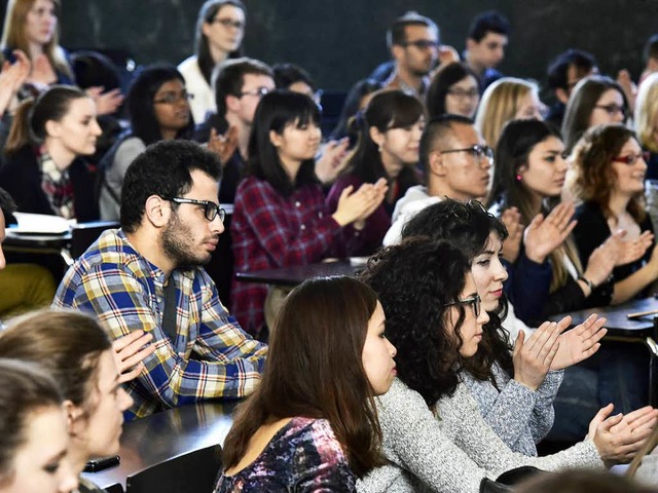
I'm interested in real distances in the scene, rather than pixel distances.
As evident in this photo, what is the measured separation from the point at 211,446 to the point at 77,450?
3.19 ft

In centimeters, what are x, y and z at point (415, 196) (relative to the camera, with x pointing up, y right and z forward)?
(19, 33, 778)

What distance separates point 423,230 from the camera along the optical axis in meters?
5.17

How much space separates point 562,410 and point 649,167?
15.4 ft

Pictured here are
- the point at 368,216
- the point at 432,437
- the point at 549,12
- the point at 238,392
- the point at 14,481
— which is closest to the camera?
the point at 14,481

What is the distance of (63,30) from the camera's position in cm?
1645

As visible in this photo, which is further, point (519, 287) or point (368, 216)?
point (368, 216)

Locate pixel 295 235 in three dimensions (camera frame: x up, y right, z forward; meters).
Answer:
(0.04, -0.13, 8.04)

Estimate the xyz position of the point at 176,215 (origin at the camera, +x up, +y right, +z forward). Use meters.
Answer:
(0.08, -0.38, 5.10)

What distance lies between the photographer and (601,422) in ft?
14.1

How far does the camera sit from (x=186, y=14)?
1661 centimetres

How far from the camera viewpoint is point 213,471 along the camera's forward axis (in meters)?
4.01

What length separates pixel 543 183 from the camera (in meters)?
8.08

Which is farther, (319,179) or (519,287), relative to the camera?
(319,179)

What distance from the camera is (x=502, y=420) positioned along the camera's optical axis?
4.63 m

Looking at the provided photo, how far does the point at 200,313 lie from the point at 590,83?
6.13m

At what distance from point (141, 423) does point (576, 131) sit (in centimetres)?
670

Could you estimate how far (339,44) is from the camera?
16.7 m

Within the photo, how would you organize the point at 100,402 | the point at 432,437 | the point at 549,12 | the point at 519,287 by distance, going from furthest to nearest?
1. the point at 549,12
2. the point at 519,287
3. the point at 432,437
4. the point at 100,402

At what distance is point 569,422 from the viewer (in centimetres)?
660

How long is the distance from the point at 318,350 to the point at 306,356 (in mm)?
24

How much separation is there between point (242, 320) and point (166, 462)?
433 cm
